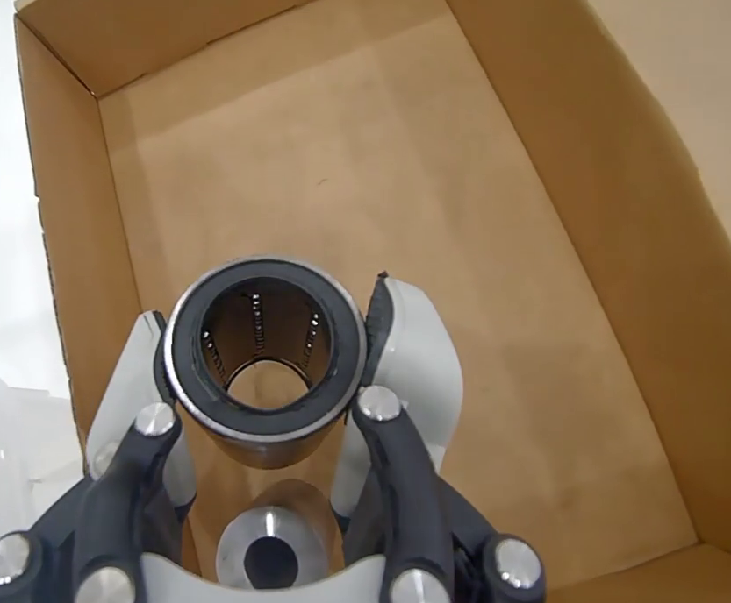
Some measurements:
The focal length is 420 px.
Measured from the camera, the closer of the point at (518, 471) and the cardboard box @ (390, 173) is the point at (518, 471).
Judging by eye, the point at (95, 273) is 163 millimeters from the camera.
From the camera's viewpoint, the closer of the point at (640, 81) and the point at (162, 37) is the point at (640, 81).
Measured from the camera, the point at (113, 212) is 196 millimeters away.
The point at (534, 49) lies at roughly 179 millimeters from the camera.
From the viewpoint of this photo, the point at (439, 10) is 223 millimeters away.
Straight-line distance, the point at (640, 81) to the cardboard box @ (390, 173): 98 millimeters.
